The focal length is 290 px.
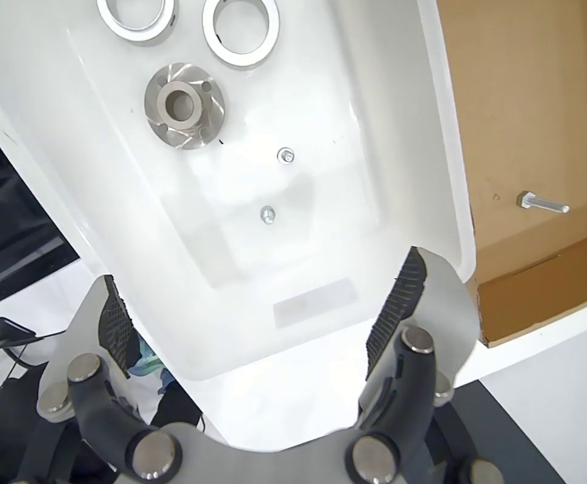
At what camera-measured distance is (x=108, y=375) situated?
71mm

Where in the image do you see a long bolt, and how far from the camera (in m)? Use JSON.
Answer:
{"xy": [541, 202], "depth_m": 0.260}

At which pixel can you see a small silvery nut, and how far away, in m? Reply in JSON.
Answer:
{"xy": [286, 156], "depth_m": 0.234}

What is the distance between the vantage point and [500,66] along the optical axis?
0.762ft

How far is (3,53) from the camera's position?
12.3 centimetres

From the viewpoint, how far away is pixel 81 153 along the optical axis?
16.7 cm

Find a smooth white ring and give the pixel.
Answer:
(135, 3)

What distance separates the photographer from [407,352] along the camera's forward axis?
7.8 centimetres

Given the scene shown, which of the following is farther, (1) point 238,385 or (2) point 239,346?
(1) point 238,385

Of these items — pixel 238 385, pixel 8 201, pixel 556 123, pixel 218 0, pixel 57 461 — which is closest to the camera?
pixel 57 461

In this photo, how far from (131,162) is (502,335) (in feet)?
1.089

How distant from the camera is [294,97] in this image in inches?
8.69

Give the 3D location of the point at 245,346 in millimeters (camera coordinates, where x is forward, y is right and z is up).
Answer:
(192, -34, -71)

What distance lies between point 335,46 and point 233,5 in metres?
0.075

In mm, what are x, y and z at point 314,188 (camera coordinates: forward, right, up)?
(248, 14, 44)

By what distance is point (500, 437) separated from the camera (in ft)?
2.518

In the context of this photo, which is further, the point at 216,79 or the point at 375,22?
the point at 216,79

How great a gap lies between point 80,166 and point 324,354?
277 millimetres

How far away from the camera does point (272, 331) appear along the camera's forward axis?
0.651 feet

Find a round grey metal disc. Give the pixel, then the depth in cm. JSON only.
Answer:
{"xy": [183, 106], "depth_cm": 19.4}

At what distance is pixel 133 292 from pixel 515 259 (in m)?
0.343
